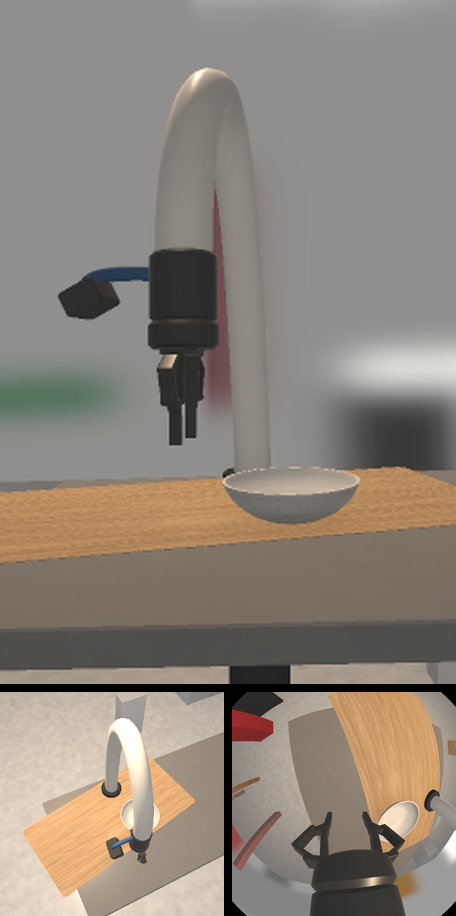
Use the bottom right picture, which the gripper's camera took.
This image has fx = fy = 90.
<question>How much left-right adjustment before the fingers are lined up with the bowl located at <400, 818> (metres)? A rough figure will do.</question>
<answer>Right by 0.20 m</answer>
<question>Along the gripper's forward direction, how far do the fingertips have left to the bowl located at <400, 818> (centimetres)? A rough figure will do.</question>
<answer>Around 10 cm</answer>
